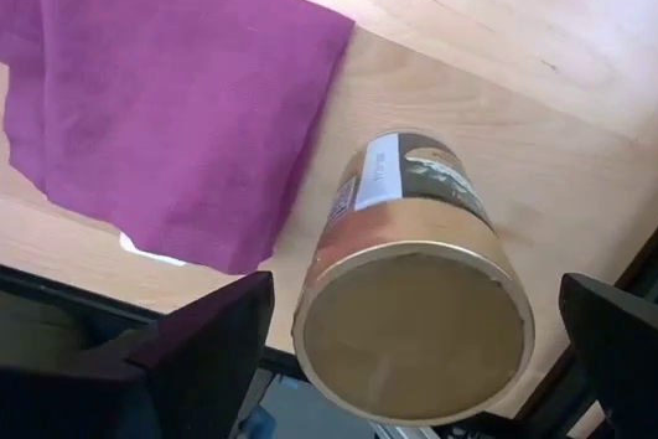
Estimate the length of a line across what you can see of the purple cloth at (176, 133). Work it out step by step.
Physical size ~ 13.5 cm
Endpoints: (6, 133), (311, 133)
Size in the image = 311 - 6 = 305 px
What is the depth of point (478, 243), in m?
0.092
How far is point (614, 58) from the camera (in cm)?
16.9
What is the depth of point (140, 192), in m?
0.162
